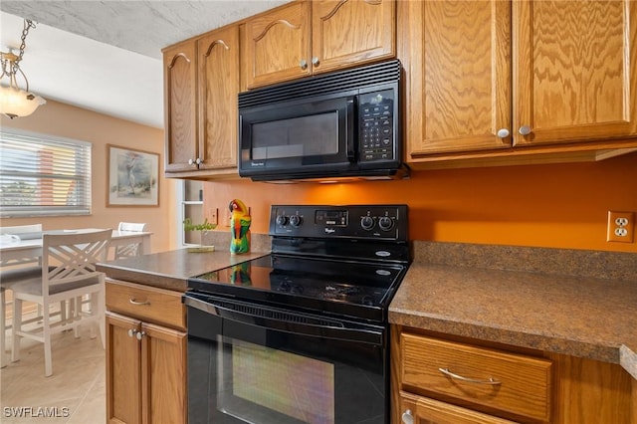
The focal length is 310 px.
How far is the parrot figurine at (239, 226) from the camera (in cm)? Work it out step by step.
Edge pixels: (239, 199), (240, 254)
Physical size: about 30.8 cm
Apparent size = sqrt((240 - 239)^2 + (254 - 199)^2) = 55 px
Distance from the camera = focal length * physical size / apparent size = 310 * 30.8 / 55 = 173.6 cm
